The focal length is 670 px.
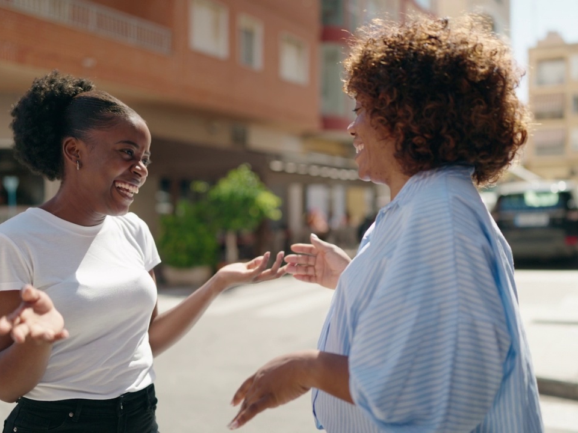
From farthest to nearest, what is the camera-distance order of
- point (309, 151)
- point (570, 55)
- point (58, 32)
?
1. point (570, 55)
2. point (309, 151)
3. point (58, 32)

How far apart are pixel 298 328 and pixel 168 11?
10375mm

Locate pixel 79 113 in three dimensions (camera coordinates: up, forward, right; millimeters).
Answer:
(325, 2084, -663)

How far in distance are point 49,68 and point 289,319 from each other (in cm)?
700

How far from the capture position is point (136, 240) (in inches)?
92.3

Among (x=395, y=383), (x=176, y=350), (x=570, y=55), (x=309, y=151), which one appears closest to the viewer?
(x=395, y=383)

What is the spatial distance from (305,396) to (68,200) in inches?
155

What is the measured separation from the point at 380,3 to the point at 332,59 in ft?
16.3

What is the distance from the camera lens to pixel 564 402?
5470mm

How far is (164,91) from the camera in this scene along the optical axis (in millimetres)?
15428

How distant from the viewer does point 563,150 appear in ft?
185

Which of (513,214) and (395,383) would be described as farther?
(513,214)

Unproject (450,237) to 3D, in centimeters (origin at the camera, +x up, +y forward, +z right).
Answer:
(-4, 139, 33)

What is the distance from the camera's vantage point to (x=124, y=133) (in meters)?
2.11

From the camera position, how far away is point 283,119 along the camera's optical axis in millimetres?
20771

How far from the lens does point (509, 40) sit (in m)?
1.78

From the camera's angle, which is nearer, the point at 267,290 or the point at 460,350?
the point at 460,350

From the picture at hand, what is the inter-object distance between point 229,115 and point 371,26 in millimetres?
17849

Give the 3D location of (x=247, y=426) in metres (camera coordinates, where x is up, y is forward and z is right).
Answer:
(-1.51, 4.80, -0.30)

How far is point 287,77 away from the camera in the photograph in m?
21.4

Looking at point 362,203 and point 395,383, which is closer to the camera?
point 395,383

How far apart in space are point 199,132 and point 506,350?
1805cm

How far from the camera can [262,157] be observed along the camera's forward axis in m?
17.1
